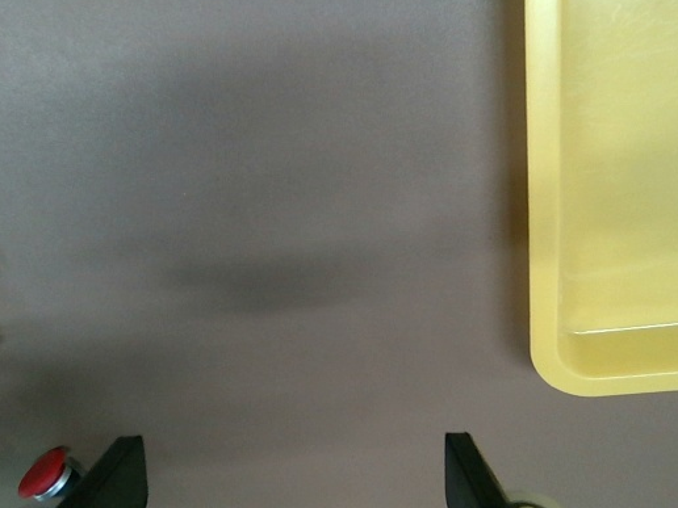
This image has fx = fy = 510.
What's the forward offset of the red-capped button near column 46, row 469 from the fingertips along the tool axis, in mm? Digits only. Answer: 198
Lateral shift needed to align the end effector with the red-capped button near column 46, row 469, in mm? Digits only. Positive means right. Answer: -196
